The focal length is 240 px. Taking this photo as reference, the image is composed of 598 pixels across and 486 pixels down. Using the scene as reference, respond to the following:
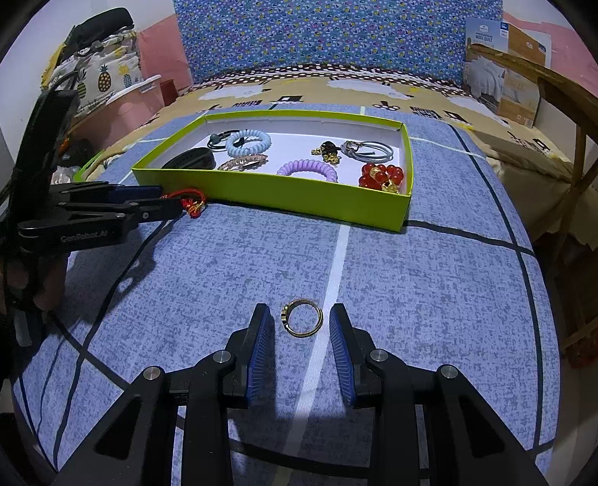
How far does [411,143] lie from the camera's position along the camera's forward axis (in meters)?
0.251

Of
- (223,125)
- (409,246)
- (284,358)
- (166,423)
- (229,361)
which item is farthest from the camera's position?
(223,125)

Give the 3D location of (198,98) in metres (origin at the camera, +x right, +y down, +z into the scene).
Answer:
(-0.436, -0.640, 0.831)

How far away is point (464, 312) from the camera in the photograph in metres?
0.114

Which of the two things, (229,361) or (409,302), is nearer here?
(229,361)

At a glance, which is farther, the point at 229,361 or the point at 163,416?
the point at 229,361

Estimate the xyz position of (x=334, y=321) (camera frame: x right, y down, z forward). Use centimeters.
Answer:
(1.7, 3.6, 10.4)

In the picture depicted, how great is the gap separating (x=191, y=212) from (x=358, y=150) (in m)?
0.182

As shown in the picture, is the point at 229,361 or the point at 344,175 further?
the point at 344,175

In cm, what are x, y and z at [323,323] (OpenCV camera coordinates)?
(1.3, 4.3, 12.2)

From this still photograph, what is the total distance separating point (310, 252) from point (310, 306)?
0.039m

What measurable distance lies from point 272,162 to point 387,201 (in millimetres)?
134

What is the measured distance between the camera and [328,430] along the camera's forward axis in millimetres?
83

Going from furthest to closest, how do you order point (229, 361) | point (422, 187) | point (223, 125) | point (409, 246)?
1. point (223, 125)
2. point (422, 187)
3. point (409, 246)
4. point (229, 361)

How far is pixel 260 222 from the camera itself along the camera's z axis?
0.176 meters

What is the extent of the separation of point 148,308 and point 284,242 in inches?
4.17

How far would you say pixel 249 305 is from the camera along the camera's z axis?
13.2cm

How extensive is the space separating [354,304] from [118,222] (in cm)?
15.3

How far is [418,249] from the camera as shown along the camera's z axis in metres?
0.148

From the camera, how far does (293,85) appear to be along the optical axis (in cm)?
79.0

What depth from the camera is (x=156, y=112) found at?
2.842ft

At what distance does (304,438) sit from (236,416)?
0.035 m

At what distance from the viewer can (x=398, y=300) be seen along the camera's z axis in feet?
0.415
